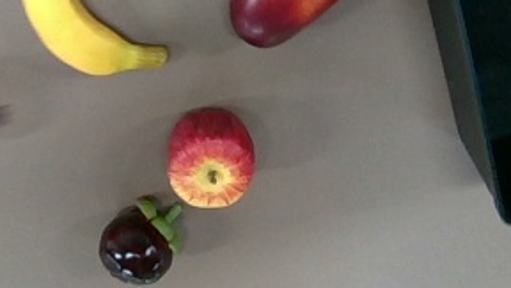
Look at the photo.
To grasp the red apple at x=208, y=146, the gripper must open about 2.5 inches.
